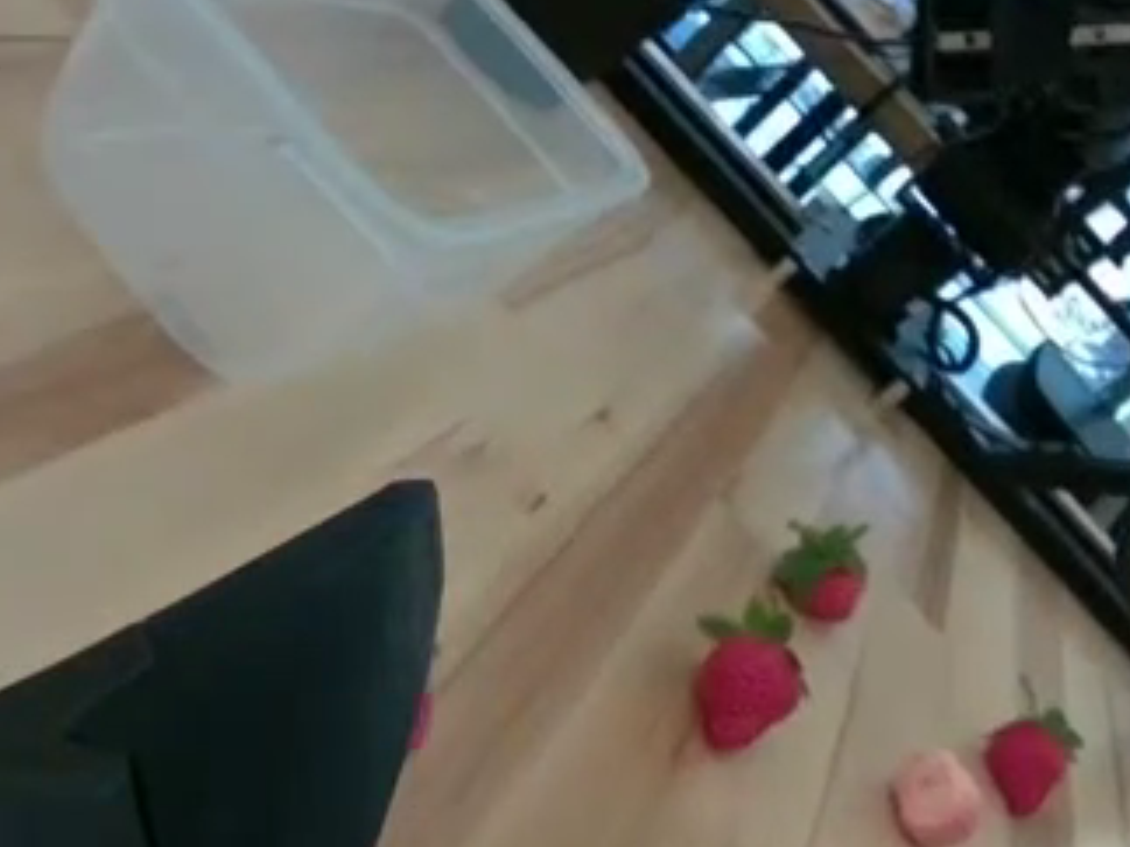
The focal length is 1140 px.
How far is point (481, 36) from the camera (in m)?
0.41
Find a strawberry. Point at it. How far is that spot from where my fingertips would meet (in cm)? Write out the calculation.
Where the fingertips would meet: pixel (773, 525), depth: about 11.0 cm
Strawberry: pixel (746, 677), depth: about 35.7 cm
Forward = object depth - fingertip depth = 35.7 - 11.0 = 24.7 cm
Right of the fingertips: about 1.5 cm
Down from the fingertips: about 9.1 cm
Distance = sqrt(forward^2 + right^2 + down^2) = sqrt(24.7^2 + 1.5^2 + 9.1^2) = 26.4 cm
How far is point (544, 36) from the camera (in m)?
0.59
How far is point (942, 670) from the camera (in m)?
0.52
